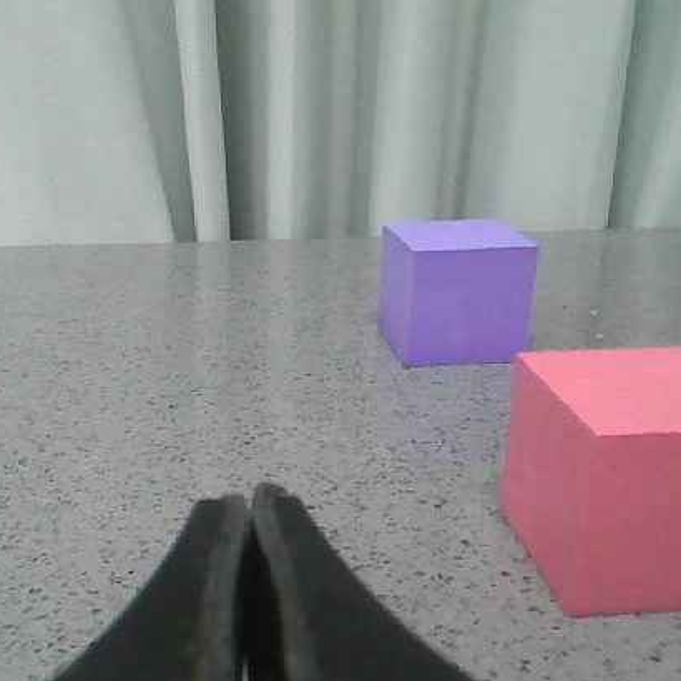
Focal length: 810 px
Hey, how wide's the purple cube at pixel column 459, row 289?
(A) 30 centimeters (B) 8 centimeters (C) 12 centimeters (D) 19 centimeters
(B)
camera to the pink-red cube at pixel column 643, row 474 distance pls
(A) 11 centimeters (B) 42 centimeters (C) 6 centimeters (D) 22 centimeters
(D)
